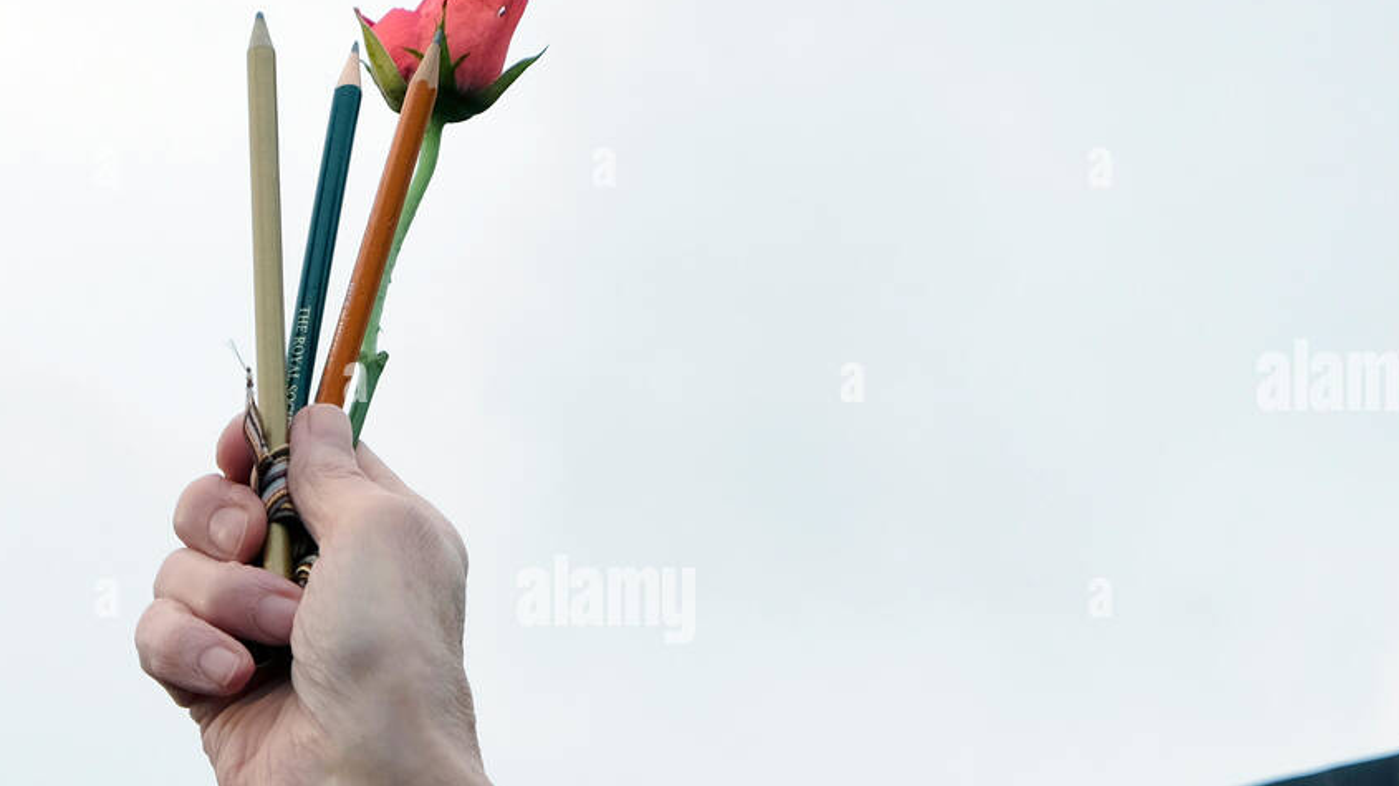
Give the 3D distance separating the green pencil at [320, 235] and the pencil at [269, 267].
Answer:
2.3 centimetres
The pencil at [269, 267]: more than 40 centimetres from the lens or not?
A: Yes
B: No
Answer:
A: Yes
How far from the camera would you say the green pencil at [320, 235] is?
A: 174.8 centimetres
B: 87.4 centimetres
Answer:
B: 87.4 centimetres
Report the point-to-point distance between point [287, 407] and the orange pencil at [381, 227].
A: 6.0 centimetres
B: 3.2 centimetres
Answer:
A: 6.0 centimetres
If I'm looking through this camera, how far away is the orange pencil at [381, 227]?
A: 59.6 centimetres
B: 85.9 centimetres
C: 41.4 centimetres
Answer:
B: 85.9 centimetres
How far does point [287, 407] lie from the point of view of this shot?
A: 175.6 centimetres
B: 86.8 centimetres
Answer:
B: 86.8 centimetres
